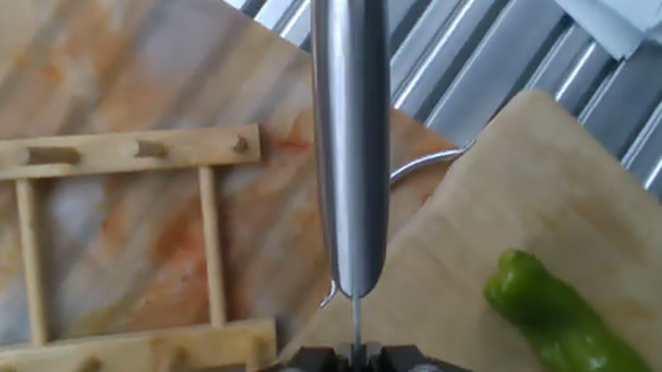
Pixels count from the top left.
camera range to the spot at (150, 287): 411 mm
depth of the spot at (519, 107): 412 mm
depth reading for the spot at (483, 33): 427 mm
